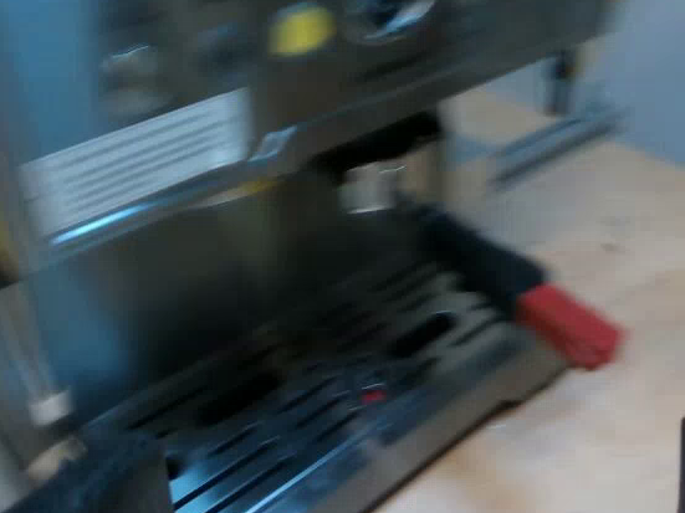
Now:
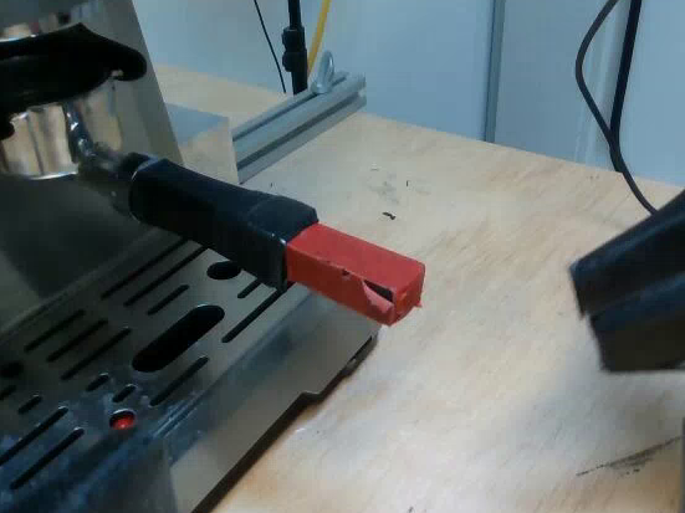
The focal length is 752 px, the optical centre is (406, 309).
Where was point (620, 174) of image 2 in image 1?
out of view
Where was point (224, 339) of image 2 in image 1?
[453, 343]
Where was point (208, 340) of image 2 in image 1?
[441, 342]
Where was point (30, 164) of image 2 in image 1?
[345, 205]
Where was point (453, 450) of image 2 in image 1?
[622, 474]
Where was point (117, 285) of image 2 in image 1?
[380, 284]
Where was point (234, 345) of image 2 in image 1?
[460, 351]
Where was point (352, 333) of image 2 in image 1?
[555, 356]
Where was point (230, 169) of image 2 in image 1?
[480, 190]
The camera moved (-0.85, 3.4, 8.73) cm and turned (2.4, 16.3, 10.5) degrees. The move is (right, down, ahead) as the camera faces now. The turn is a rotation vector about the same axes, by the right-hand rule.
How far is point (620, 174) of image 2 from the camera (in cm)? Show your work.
Same point in image 1: out of view, so can't triangulate
Depth by eye ≈ 63.8 cm
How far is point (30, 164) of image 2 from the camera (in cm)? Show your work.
Same point in image 1: (345, 205)
Lens distortion: small
Without the rotation = (345, 205) rotated by (-2.4, -16.3, -10.5) degrees = (104, 265)
Disparity in y = 265 − 164 = 101 px
Pixels from centre = 265 − 309 = -44 px
Depth = (focal length × move down − pixels from centre × move ahead) ÷ disparity = (752 × 3.4 − (-44) × 8.73) ÷ 101 = (2556.8 − (-384.12)) ÷ 101 = 2940.92 ÷ 101 = 29.1 cm
